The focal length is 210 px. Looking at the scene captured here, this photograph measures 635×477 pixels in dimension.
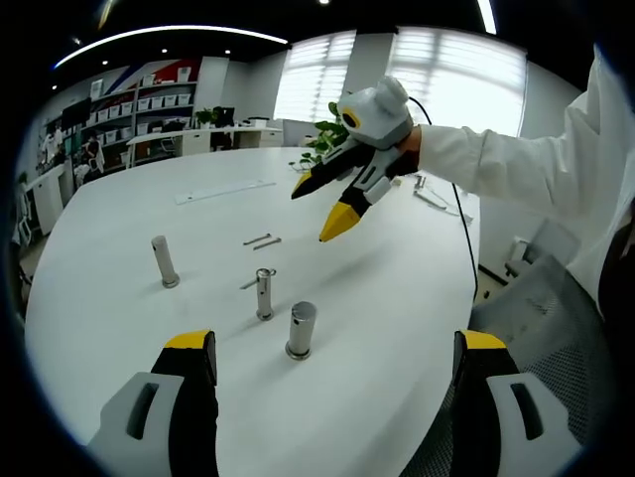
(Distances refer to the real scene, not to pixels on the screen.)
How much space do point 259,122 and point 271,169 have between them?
3200 mm

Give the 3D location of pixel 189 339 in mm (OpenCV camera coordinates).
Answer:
(-71, 48, 79)

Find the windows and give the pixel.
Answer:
[437, 71]

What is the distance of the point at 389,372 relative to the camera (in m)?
0.181

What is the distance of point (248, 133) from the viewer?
2.911 m

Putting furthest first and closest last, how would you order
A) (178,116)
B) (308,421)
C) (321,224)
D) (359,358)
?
(178,116) > (321,224) > (359,358) > (308,421)

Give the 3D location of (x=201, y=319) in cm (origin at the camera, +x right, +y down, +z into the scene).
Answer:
(-14.0, 8.3, 18.5)

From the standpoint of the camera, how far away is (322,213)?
1.539 ft

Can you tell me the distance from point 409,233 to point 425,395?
1.236 ft

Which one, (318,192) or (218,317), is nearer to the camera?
(218,317)

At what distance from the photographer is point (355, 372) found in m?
0.178

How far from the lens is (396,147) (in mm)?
218

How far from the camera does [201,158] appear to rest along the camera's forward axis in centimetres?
74.6

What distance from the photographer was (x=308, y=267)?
30.0 cm

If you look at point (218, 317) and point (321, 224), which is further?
point (321, 224)

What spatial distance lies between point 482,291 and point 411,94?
7.634ft

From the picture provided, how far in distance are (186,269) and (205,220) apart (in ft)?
0.476

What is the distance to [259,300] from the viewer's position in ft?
0.640
